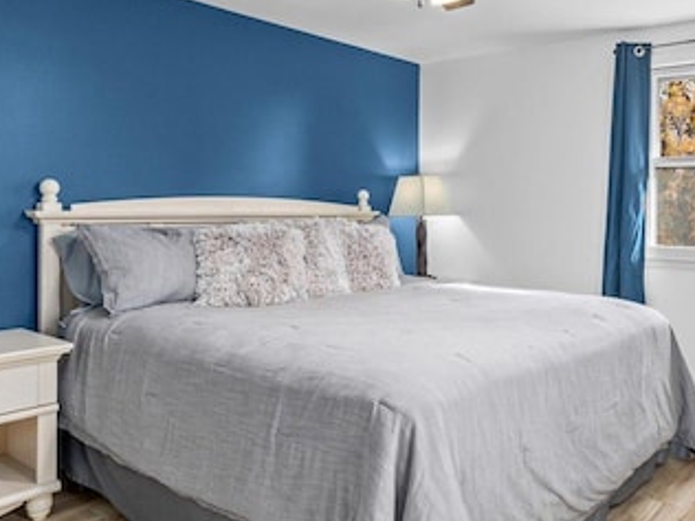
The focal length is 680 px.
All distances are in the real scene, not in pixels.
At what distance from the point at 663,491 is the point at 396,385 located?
1.65 meters

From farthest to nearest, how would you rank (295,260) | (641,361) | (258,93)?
(258,93) > (295,260) > (641,361)

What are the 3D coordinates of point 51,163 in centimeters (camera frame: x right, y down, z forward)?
(-130, -44, 323)

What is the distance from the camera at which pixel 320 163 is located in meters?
4.37

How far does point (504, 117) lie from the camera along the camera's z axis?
4.55 metres

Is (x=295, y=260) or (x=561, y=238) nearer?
(x=295, y=260)

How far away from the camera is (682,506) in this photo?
259cm

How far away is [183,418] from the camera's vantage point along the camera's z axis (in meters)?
2.30

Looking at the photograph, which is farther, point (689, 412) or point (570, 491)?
point (689, 412)

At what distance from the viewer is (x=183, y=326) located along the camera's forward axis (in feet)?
8.40

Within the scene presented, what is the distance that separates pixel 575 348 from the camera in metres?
2.32

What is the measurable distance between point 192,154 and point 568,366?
2332 millimetres

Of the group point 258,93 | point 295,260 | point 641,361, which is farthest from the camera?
point 258,93

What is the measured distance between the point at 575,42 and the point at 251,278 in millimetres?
2601

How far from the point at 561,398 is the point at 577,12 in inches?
92.4

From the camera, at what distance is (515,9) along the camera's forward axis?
355cm

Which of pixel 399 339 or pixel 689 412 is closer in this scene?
pixel 399 339

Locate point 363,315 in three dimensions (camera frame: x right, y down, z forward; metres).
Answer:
(0.08, 0.22, 2.74)

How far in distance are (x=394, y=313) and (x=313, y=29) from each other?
2.19 m

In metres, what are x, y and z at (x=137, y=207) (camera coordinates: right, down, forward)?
(-1.00, -0.27, 3.48)

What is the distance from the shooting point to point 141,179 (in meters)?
3.54

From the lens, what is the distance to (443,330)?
236cm

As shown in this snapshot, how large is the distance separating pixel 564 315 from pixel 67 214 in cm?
221
